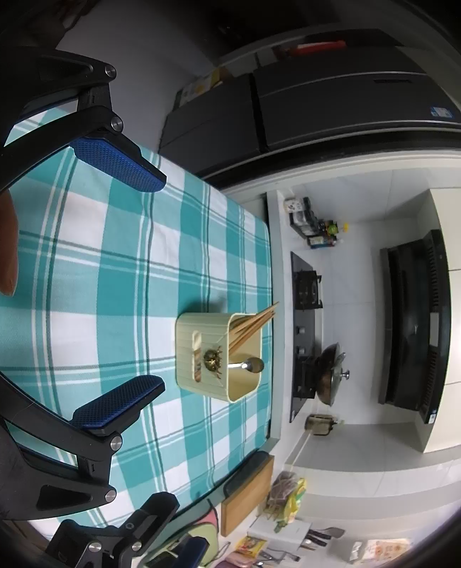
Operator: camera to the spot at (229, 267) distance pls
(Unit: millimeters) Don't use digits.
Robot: five hundred eighty-seven millimetres
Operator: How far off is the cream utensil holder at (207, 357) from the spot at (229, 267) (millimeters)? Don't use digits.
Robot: two hundred eighty-seven millimetres
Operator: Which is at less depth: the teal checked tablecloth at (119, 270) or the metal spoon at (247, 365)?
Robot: the teal checked tablecloth
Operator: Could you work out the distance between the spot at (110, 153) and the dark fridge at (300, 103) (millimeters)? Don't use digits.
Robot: one thousand ninety-five millimetres
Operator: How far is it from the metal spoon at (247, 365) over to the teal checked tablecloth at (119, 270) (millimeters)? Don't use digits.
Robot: three hundred seven millimetres
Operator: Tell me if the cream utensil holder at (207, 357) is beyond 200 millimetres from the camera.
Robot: yes
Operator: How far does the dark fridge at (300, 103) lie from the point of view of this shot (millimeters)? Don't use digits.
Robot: seven hundred twenty-three millimetres
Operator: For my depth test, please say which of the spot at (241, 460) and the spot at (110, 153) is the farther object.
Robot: the spot at (241, 460)
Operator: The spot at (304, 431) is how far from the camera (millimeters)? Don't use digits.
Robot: one thousand eighteen millimetres
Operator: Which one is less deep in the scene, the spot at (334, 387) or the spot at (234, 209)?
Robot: the spot at (234, 209)
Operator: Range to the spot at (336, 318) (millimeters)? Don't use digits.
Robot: one thousand one hundred sixty-nine millimetres
